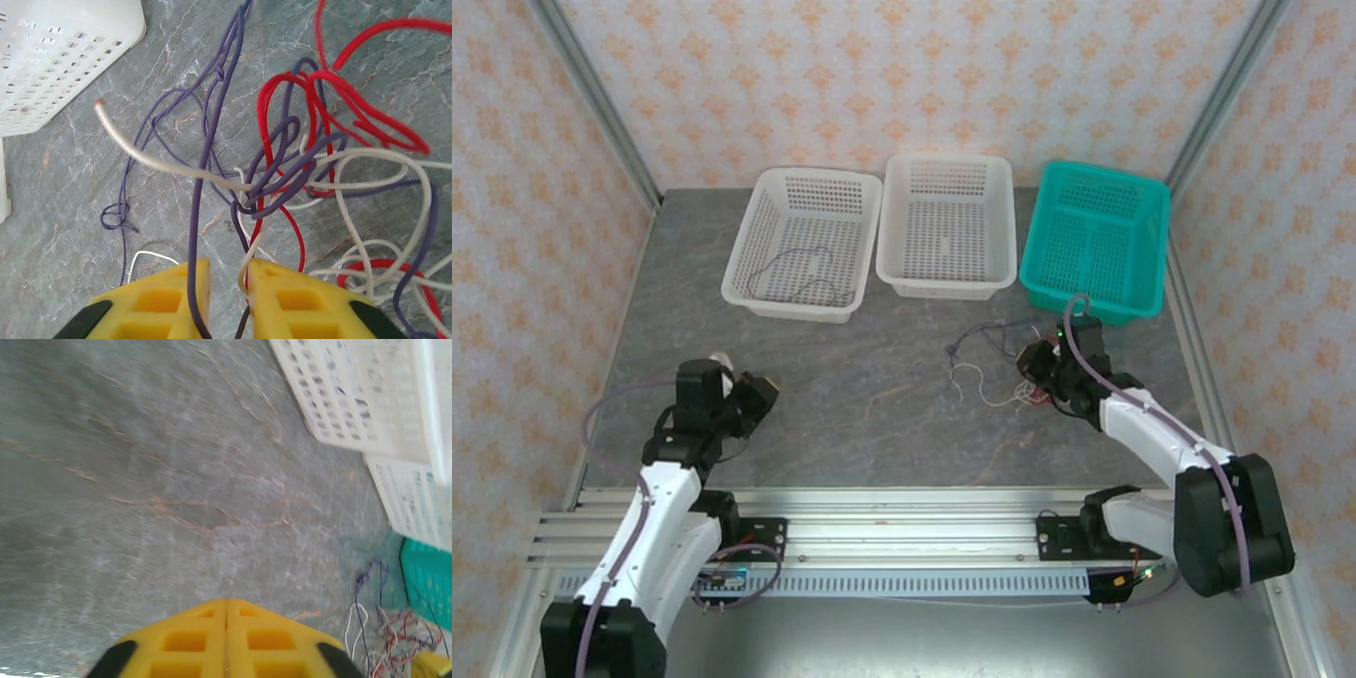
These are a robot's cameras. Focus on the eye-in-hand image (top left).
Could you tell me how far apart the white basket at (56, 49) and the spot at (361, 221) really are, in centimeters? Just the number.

20.0

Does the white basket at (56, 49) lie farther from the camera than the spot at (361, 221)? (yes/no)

yes

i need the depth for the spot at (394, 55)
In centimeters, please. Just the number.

11.8

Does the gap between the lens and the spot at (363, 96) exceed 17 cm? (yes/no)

no

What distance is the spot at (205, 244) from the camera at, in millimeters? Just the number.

171

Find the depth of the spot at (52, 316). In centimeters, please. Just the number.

27.3

